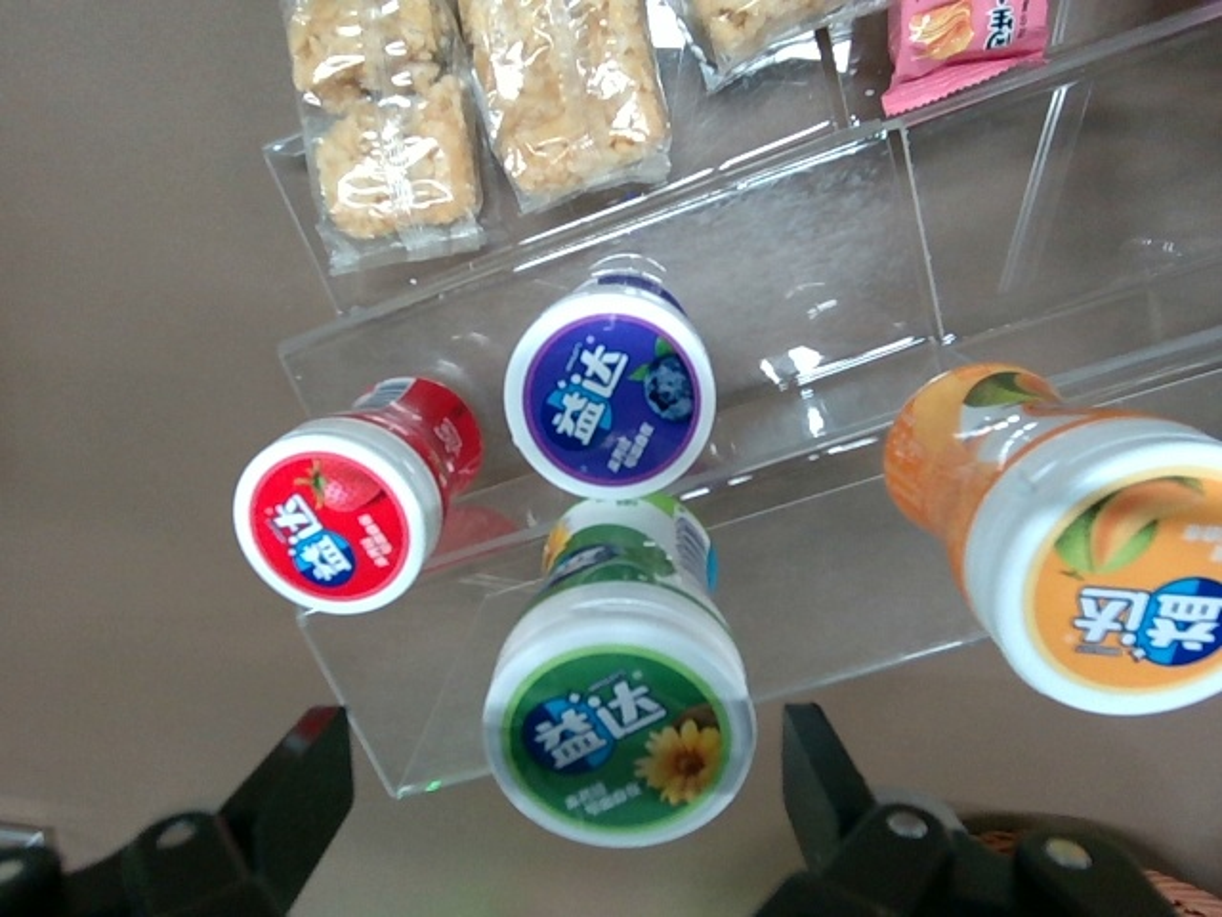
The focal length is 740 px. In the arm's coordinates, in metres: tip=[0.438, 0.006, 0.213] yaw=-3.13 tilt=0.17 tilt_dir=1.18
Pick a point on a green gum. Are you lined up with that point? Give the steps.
Green gum: pixel (615, 717)
Where the gripper would land: (573, 712)
Offset right in the picture: about 0.010 m
Offset up in the picture: about 0.006 m
Picture right, in the arm's axes = (cos(yaw), sin(yaw)) = (cos(-3.13), sin(-3.13)) = (-1.000, -0.012)
Picture up, in the arm's axes = (-sin(yaw), cos(yaw)) = (0.012, -1.000)
Move = offset right * picture right + offset up * picture up = 0.010 * (-1.000, -0.012) + 0.006 * (0.012, -1.000) = (-0.010, -0.006) m
New position = tip + move = (0.438, 0.006) + (-0.010, -0.006) = (0.428, 0.000) m
Length of the move = sqrt((-0.010)^2 + (-0.006)^2) = 0.012 m
Lined up (within 0.02 m)? 0.012 < 0.02, so yes
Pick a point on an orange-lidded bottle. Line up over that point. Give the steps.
Orange-lidded bottle: pixel (1108, 574)
Where the gripper would land: (573, 712)
Offset right in the picture: about 0.098 m
Offset up in the picture: about 0.037 m
Picture right, in the arm's axes = (cos(yaw), sin(yaw)) = (cos(-3.13), sin(-3.13)) = (-1.000, -0.012)
Picture up, in the arm's axes = (-sin(yaw), cos(yaw)) = (0.012, -1.000)
Move = offset right * picture right + offset up * picture up = 0.098 * (-1.000, -0.012) + 0.037 * (0.012, -1.000) = (-0.098, -0.038) m
New position = tip + move = (0.438, 0.006) + (-0.098, -0.038) = (0.340, -0.032) m
Length of the move = sqrt((-0.098)^2 + (-0.038)^2) = 0.105 m
Lined up before the move (within 0.02 m)? 0.105 >= 0.02, so no
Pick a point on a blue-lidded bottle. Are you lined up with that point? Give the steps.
Blue-lidded bottle: pixel (611, 405)
Where the gripper would land: (573, 712)
Offset right in the picture: about 0.006 m
Offset up in the picture: about 0.055 m
Picture right, in the arm's axes = (cos(yaw), sin(yaw)) = (cos(-3.13), sin(-3.13)) = (-1.000, -0.012)
Picture up, in the arm's axes = (-sin(yaw), cos(yaw)) = (0.012, -1.000)
Move = offset right * picture right + offset up * picture up = 0.006 * (-1.000, -0.012) + 0.055 * (0.012, -1.000) = (-0.005, -0.055) m
New position = tip + move = (0.438, 0.006) + (-0.005, -0.055) = (0.433, -0.049) m
Length of the move = sqrt((-0.005)^2 + (-0.055)^2) = 0.055 m
Lined up (within 0.02 m)? 0.055 >= 0.02, so no
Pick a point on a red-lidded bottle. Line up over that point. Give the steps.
Red-lidded bottle: pixel (331, 520)
Where the gripper would land: (573, 712)
Offset right in the picture: about -0.073 m
Offset up in the picture: about 0.023 m
Picture right, in the arm's axes = (cos(yaw), sin(yaw)) = (cos(-3.13), sin(-3.13)) = (-1.000, -0.012)
Picture up, in the arm's axes = (-sin(yaw), cos(yaw)) = (0.012, -1.000)
Move = offset right * picture right + offset up * picture up = -0.073 * (-1.000, -0.012) + 0.023 * (0.012, -1.000) = (0.073, -0.022) m
New position = tip + move = (0.438, 0.006) + (0.073, -0.022) = (0.511, -0.016) m
Length of the move = sqrt(0.073^2 + (-0.022)^2) = 0.076 m
Lined up before the move (within 0.02 m)? 0.076 >= 0.02, so no
